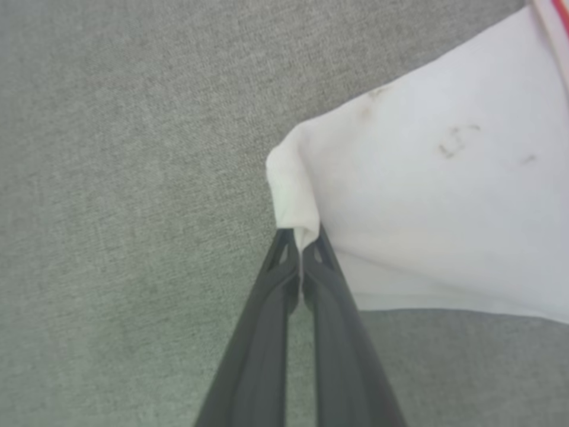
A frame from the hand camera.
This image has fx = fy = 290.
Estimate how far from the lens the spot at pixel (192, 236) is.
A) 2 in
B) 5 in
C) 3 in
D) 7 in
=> B
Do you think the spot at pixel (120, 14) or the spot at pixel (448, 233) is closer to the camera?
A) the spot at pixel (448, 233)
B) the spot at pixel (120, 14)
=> A
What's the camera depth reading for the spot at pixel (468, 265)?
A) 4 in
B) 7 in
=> A
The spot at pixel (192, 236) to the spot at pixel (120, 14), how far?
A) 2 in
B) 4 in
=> B
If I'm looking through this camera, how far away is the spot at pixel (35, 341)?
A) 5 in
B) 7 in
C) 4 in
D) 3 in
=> A
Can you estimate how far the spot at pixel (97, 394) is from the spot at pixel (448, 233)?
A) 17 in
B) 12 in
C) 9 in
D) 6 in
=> D
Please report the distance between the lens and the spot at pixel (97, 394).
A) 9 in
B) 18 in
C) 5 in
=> C
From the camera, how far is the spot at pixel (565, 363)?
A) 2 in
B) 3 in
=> B
